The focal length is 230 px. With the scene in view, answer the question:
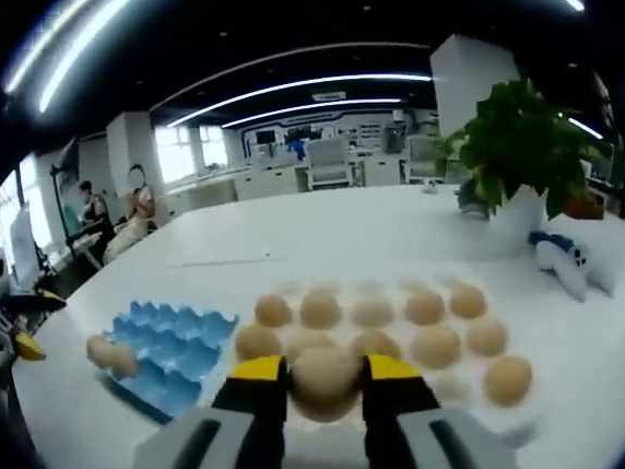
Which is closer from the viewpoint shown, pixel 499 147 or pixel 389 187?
pixel 499 147

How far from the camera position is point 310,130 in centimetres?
515.2

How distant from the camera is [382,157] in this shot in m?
2.413

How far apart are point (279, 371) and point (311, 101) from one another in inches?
275.08

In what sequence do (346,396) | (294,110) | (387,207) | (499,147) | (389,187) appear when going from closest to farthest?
(346,396)
(499,147)
(387,207)
(389,187)
(294,110)

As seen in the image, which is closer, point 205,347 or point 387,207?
point 205,347

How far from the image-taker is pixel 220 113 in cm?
579.1

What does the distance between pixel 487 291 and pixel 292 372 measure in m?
0.216

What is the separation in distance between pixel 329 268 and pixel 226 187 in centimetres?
359.0

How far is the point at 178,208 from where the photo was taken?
9.835 ft

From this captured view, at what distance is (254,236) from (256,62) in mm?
3875

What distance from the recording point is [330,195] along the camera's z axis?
903 millimetres

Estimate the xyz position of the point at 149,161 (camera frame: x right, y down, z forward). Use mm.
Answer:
(-3197, -1481, 3495)

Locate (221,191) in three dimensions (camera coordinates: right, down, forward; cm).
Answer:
(-146.6, -69.7, 345.0)

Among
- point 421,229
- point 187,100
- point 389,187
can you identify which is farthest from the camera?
point 187,100

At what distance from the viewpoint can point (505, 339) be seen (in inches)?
5.06

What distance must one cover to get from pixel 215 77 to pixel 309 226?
13.381 ft

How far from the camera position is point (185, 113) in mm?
4462

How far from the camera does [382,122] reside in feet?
20.349

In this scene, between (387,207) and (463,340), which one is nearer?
(463,340)

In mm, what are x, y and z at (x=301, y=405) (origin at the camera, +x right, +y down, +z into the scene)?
(-7, 84, 90)

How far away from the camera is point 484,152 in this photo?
302 mm

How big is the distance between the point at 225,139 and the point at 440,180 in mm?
6406
